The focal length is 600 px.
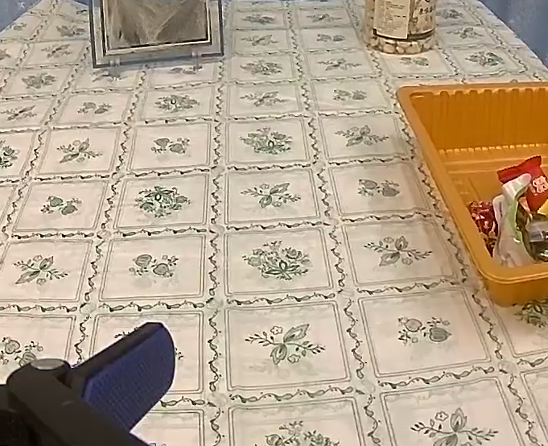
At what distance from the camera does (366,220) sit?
1.732 feet

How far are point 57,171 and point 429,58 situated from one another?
499 millimetres

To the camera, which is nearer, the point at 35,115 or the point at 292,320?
the point at 292,320

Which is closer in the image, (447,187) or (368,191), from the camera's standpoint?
(447,187)

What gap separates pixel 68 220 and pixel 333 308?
0.259 meters

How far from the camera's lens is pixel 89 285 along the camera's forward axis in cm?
47.7

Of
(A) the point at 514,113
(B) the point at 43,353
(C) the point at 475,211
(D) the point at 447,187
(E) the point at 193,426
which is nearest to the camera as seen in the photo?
(E) the point at 193,426

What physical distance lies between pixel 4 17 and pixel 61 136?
20.79 inches

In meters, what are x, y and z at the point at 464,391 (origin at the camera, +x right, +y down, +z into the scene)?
(0.126, 0.117, 0.384)

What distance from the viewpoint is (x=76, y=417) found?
8.2 centimetres

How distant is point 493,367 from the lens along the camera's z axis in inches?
15.62

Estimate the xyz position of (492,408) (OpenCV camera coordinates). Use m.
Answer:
(0.142, 0.127, 0.371)

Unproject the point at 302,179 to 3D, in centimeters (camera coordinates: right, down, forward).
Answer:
(2.7, -4.1, 57.7)

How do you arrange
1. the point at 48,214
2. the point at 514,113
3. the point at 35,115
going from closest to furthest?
the point at 48,214
the point at 514,113
the point at 35,115

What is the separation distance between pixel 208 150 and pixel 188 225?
11.5 centimetres

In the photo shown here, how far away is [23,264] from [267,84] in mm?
373

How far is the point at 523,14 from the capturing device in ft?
3.595

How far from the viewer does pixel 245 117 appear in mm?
665

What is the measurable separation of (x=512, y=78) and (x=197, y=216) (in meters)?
0.448

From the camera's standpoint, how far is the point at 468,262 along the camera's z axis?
1.578 ft

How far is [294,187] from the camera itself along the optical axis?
1.865 feet

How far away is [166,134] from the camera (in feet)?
2.099

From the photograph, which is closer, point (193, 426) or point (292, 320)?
point (193, 426)
